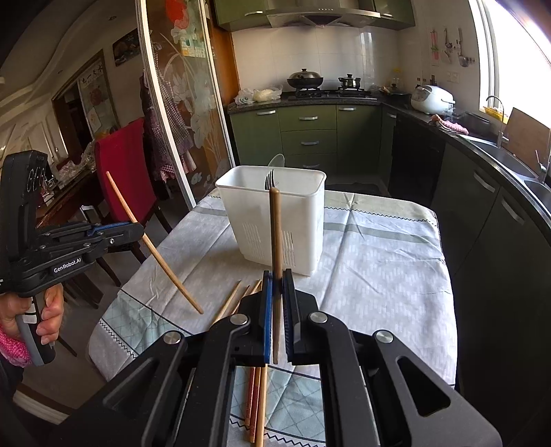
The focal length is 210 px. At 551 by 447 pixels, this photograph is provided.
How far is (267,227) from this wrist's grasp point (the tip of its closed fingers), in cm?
16.7

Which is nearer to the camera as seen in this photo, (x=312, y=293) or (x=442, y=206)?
(x=312, y=293)

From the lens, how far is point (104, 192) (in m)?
0.781

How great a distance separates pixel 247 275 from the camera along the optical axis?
35.3cm

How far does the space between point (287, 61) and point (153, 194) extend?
5.721 ft

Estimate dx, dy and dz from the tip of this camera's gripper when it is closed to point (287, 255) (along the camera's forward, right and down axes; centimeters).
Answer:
(19.0, 1.9, 0.7)

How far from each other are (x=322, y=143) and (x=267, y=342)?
71.30 inches

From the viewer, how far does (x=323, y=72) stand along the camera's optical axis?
1655 mm

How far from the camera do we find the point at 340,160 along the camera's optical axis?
1.751 meters

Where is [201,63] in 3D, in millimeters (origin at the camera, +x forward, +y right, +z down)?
(1074, -496, -1128)

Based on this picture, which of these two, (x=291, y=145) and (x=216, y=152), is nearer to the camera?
(x=216, y=152)

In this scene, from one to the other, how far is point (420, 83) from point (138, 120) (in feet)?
7.122

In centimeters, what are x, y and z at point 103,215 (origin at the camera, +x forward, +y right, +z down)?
(179.2, -188.5, -13.3)

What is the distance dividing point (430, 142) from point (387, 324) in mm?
1047

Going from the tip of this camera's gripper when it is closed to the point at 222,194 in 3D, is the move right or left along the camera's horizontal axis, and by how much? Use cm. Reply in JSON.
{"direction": "left", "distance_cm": 7.1}

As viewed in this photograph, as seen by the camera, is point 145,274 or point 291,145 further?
point 291,145

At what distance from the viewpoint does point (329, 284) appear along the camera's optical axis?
0.317 m

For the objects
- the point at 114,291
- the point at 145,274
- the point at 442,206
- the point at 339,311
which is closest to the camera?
the point at 339,311

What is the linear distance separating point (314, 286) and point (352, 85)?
1.903 metres

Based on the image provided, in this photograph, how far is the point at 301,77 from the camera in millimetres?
1444

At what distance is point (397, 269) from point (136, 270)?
5.516 ft

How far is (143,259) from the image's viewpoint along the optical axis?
1.098m

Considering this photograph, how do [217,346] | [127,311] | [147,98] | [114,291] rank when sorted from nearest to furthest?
[217,346] < [127,311] < [147,98] < [114,291]

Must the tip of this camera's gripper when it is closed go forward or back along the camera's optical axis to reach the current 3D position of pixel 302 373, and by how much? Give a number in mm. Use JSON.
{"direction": "forward", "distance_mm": 89}

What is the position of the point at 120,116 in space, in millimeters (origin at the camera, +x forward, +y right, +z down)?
(2044, -2097, -1520)

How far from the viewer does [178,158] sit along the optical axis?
92.1 cm

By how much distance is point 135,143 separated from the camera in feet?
3.103
